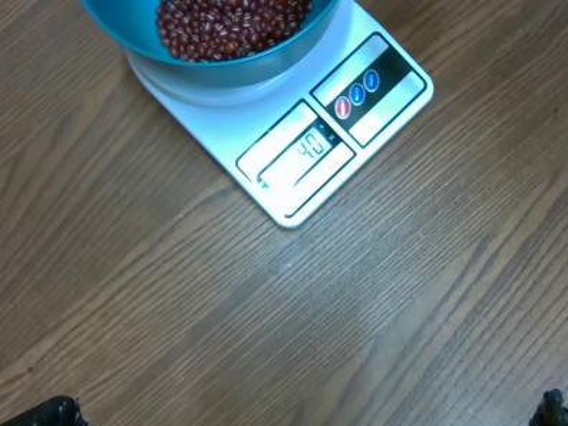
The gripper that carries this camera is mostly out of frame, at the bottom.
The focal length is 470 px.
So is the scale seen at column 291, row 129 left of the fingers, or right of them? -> Left.
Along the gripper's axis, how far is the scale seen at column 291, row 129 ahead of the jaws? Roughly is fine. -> Roughly 26 centimeters.
